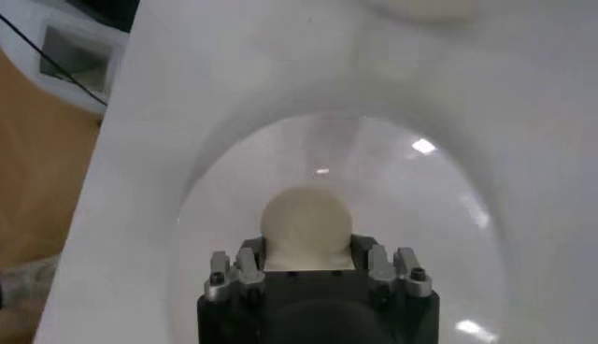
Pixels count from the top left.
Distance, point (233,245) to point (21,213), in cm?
Around 115.1 centimeters.
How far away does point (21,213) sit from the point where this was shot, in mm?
Roughly 1034 millimeters.
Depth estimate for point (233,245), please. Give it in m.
Roughly 0.293 meters.
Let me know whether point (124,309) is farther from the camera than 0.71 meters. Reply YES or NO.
NO.
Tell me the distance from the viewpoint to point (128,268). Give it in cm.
The camera is 29.2 centimeters from point (128,268).
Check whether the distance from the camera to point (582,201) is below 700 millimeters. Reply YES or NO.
YES.
